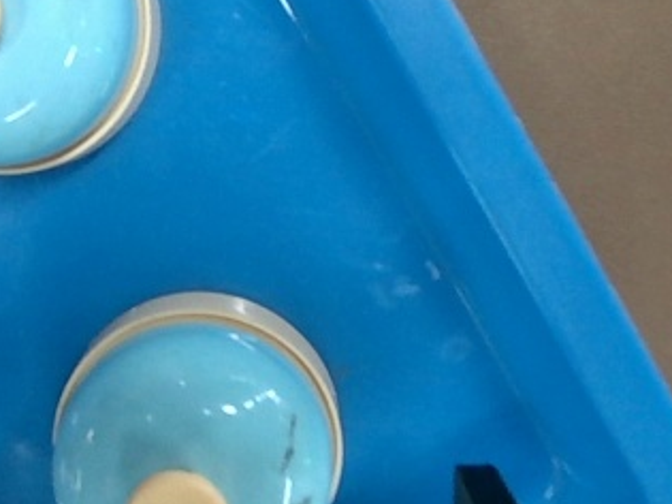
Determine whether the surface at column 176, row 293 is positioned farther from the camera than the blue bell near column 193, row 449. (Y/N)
Y

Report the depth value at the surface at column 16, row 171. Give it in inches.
Roughly 6.5 in

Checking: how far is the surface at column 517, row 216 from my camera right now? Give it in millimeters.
Roughly 164 mm

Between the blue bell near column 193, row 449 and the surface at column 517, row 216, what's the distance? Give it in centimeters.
Roughly 7.7 cm

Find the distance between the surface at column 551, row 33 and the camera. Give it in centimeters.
Roughly 18.9 cm

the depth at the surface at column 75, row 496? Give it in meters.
Roughly 0.165 m

